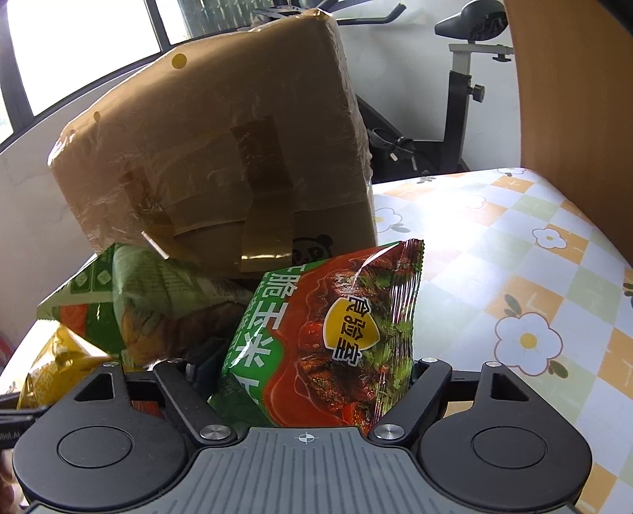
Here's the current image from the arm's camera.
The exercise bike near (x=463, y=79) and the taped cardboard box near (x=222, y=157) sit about 80.0cm from each other.
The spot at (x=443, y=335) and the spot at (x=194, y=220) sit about 21.1cm from each other.
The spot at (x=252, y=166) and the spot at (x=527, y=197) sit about 35.0cm from each other.
